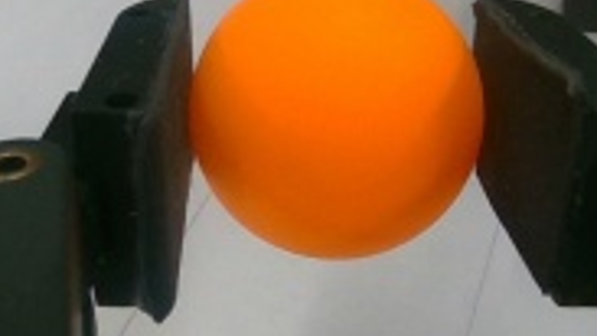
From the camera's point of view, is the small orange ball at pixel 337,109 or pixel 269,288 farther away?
My answer is pixel 269,288.
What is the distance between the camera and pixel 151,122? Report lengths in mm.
I'd say 75 mm.
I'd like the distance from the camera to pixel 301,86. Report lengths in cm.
Estimated at 8 cm.
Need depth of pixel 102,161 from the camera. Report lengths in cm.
8 cm or so.
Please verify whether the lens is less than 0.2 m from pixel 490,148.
yes
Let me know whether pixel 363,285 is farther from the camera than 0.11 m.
yes
